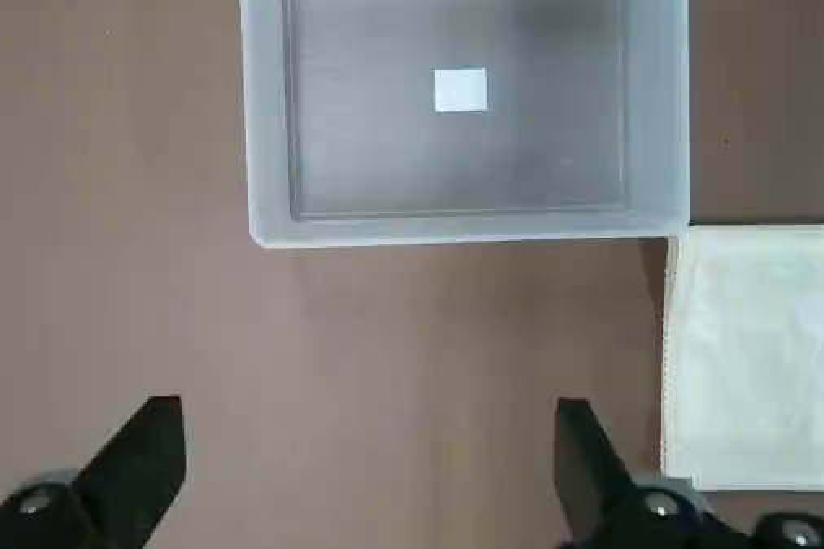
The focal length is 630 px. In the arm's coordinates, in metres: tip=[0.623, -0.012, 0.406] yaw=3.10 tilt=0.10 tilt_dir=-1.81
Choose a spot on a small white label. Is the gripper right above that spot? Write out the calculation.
Small white label: at (460, 92)
Where the gripper would land: (396, 246)
Error right in the image ~ 0.056 m
Error up in the image ~ 0.136 m
Image right, in the arm's axes = (cos(yaw), sin(yaw)) = (cos(3.10), sin(3.10)) = (-0.999, 0.042)
Image up, in the arm's axes = (-sin(yaw), cos(yaw)) = (-0.042, -0.999)
Move = error right * image right + error up * image up = 0.056 * (-0.999, 0.042) + 0.136 * (-0.042, -0.999) = (-0.062, -0.134) m
Goal = tip + move = (0.623, -0.012) + (-0.062, -0.134) = (0.561, -0.146) m
Length of the move = sqrt((-0.062)**2 + (-0.134)**2) = 0.148 m
Lined up (within 0.02 m)? 0.148 >= 0.02, so no
